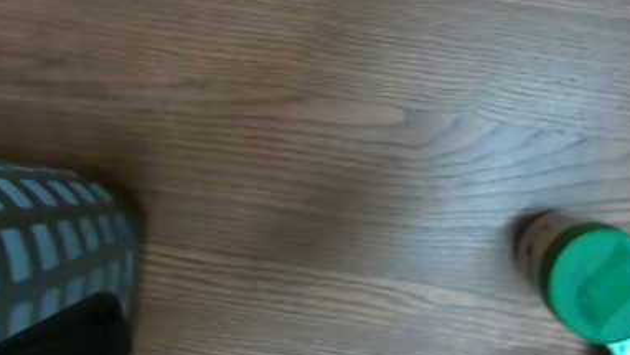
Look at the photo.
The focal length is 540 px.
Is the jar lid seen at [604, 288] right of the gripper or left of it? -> right
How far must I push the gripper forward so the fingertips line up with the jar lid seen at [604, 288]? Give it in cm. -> 16.2
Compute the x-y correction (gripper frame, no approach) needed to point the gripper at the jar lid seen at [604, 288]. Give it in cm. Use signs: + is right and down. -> [12.1, 13.7]
